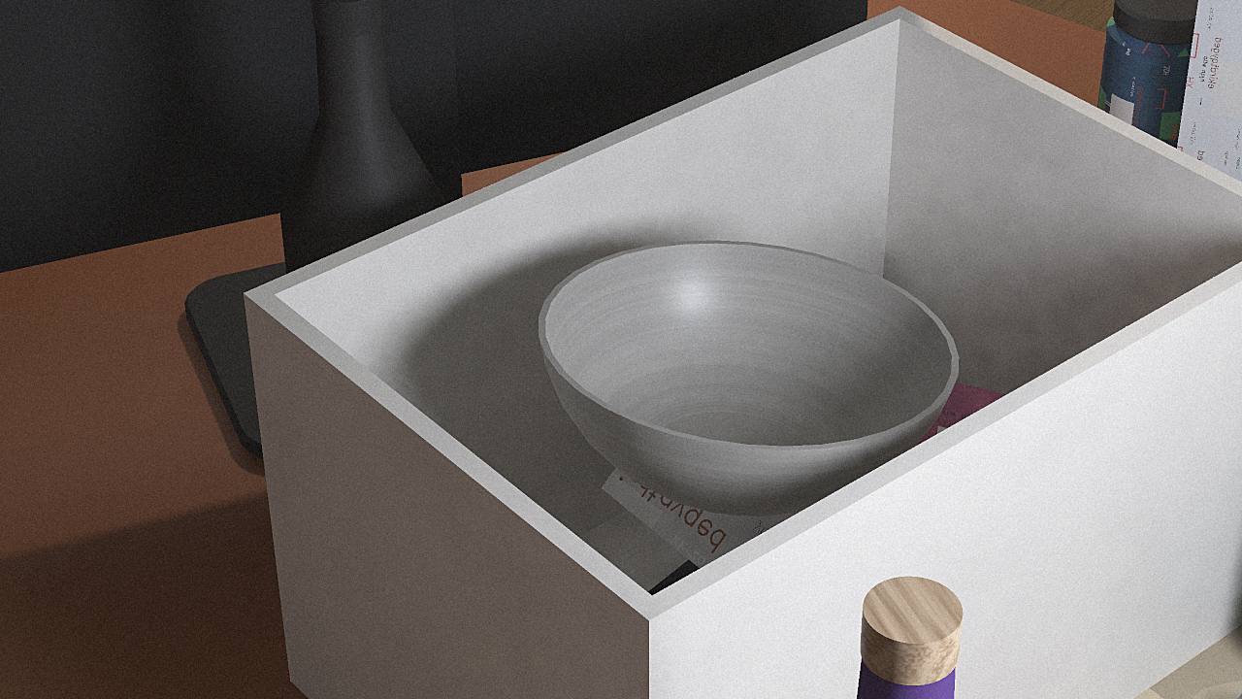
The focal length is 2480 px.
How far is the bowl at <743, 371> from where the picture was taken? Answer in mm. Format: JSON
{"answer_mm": 1093}

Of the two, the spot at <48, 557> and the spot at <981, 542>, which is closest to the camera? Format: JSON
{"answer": "spot at <981, 542>"}

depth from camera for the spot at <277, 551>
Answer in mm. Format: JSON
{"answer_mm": 1103}

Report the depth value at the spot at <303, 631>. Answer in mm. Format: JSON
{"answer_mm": 1116}

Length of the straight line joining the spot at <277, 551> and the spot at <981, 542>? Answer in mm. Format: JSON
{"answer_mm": 319}

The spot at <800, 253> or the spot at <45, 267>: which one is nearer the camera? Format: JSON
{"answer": "spot at <800, 253>"}

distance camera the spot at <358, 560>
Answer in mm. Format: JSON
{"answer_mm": 1036}

